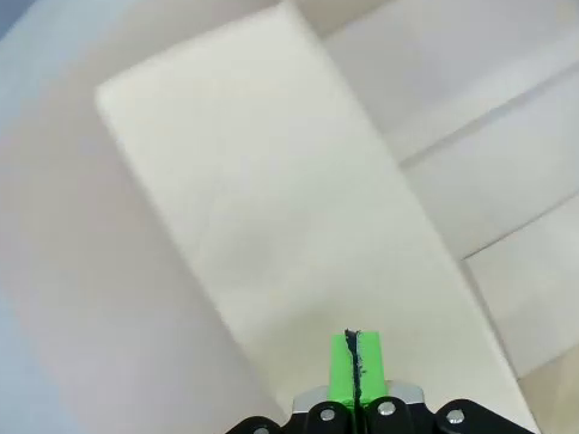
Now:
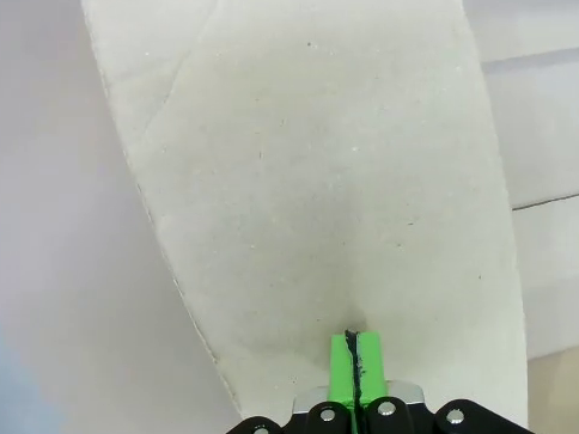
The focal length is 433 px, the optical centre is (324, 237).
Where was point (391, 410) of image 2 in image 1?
on the gripper
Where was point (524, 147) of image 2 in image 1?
[476, 199]
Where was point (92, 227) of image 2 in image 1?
[167, 337]
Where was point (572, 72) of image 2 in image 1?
[496, 129]
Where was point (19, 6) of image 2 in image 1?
[76, 174]
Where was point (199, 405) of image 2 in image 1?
out of view
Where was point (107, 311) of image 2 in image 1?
[188, 403]
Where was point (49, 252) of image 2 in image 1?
[134, 364]
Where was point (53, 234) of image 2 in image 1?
[135, 349]
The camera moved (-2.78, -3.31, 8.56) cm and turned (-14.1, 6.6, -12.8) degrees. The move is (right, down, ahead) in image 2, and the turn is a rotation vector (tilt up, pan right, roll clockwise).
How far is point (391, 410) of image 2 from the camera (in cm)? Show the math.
Match in image 1: it moves with the camera, so can't triangulate
Estimated depth ≈ 10.4 cm
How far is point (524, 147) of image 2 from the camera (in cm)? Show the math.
Match in image 1: (476, 199)
Lens distortion: too large to triangulate
Estimated depth ≈ 24.8 cm
